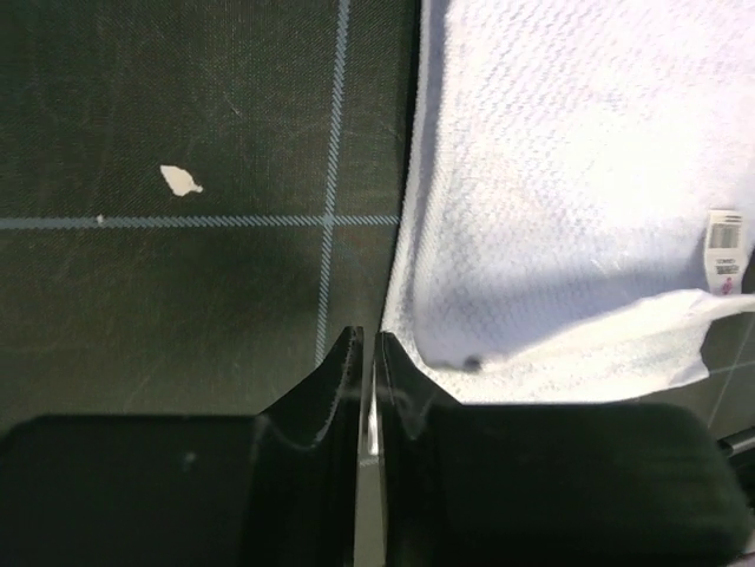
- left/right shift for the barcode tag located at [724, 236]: right by 194 millimeters
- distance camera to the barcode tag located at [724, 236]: 251 millimeters
